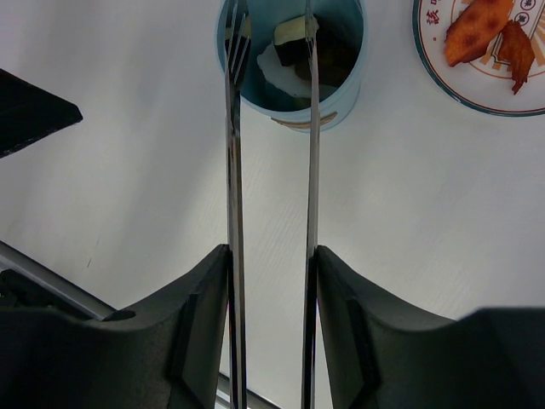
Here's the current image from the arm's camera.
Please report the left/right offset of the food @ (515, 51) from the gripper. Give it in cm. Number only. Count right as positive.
+22.4
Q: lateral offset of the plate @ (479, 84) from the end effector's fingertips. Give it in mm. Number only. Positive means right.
+205
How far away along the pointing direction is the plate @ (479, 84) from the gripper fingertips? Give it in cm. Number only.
22.2
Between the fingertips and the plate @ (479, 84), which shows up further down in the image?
The fingertips
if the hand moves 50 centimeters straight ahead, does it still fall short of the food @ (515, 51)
No
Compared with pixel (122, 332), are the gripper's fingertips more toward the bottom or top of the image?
Top
